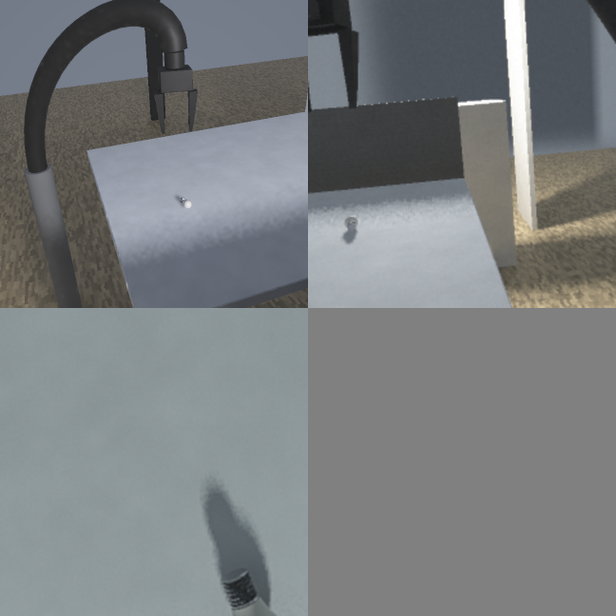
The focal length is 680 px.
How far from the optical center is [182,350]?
31.4 cm

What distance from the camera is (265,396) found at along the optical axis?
313mm

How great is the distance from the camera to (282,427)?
0.314m

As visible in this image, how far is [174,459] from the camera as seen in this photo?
12.57 inches

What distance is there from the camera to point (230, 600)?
30.9 cm

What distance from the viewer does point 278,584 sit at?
0.321m

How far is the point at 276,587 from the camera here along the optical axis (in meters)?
0.322
